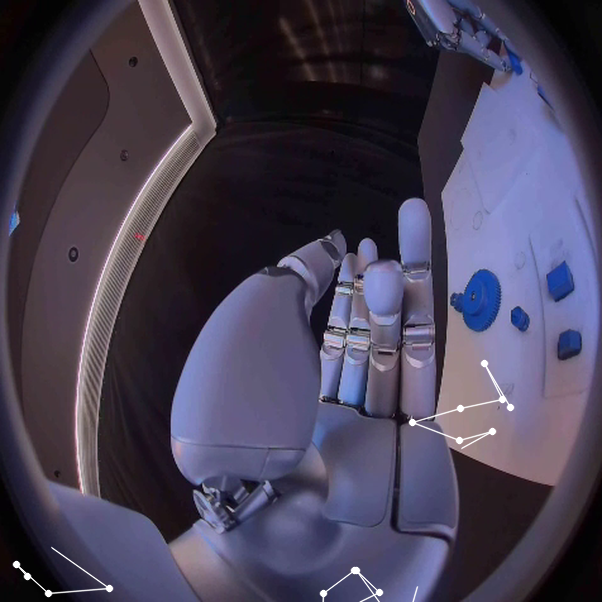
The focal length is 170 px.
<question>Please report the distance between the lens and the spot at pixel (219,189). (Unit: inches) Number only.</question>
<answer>36.0</answer>
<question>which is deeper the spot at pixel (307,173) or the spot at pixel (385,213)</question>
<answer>spot at pixel (307,173)</answer>
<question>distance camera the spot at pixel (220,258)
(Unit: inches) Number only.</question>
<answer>29.8</answer>
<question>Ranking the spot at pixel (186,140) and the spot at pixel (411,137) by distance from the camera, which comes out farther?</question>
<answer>spot at pixel (186,140)</answer>
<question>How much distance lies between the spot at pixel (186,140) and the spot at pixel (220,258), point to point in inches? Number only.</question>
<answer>42.8</answer>
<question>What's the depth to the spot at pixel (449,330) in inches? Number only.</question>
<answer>8.3</answer>
